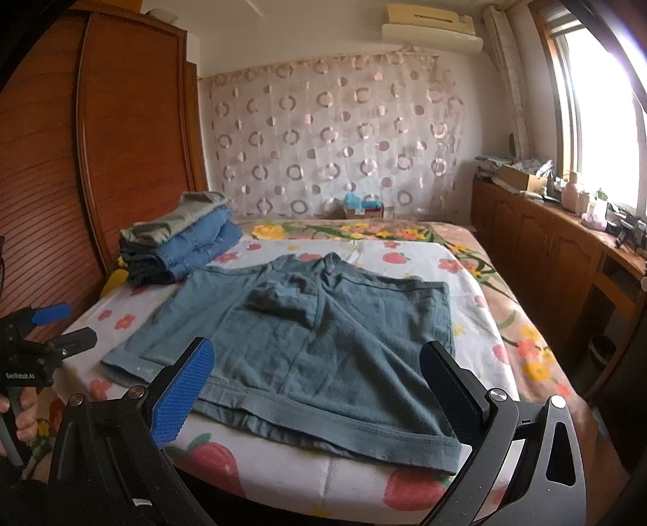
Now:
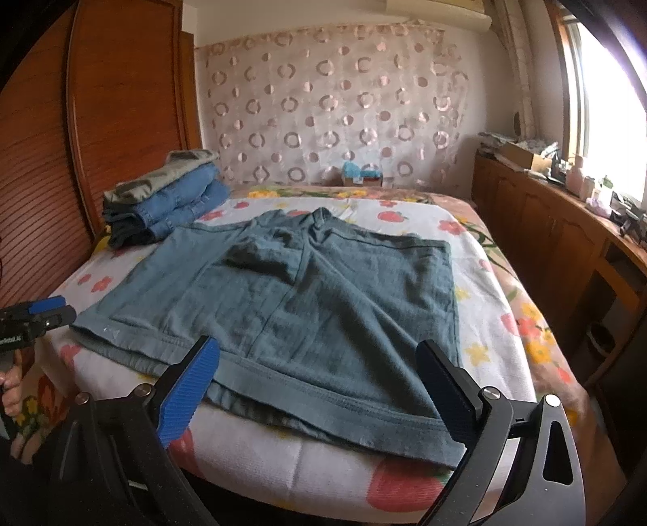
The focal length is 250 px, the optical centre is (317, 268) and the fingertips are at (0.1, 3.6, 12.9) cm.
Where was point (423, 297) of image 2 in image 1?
[424, 336]
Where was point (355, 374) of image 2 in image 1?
[370, 404]
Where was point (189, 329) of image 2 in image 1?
[222, 370]
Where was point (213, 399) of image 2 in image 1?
[252, 429]
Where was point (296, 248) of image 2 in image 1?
[311, 294]
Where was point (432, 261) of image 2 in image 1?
[432, 303]
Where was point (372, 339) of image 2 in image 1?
[382, 375]
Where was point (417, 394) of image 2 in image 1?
[421, 417]
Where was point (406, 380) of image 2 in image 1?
[411, 407]
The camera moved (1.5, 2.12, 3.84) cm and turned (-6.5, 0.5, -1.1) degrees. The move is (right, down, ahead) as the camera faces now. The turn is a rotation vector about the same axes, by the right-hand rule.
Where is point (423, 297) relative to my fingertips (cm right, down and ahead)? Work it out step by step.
Same point in image 1: (424, 336)
Lens distortion: too large to triangulate
Depth by eye ~ 21.8 cm
Right of the camera ~ 9.9 cm
Down from the camera ~ 2.7 cm
Offset = (right, down, depth) - fingertips = (9.9, 2.7, 21.8) - (0.1, 3.6, 12.9) = (9.8, -0.9, 8.9) cm
Between the fingers? no
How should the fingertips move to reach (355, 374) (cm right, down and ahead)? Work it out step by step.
Same point in image 1: (370, 404)
Lens distortion: too large to triangulate
Depth by eye ~ 16.2 cm
Right of the camera ~ 2.7 cm
Down from the camera ~ 7.4 cm
Offset = (right, down, depth) - fingertips = (2.7, 7.4, 16.2) - (0.1, 3.6, 12.9) = (2.6, 3.8, 3.3) cm
Between the fingers? no
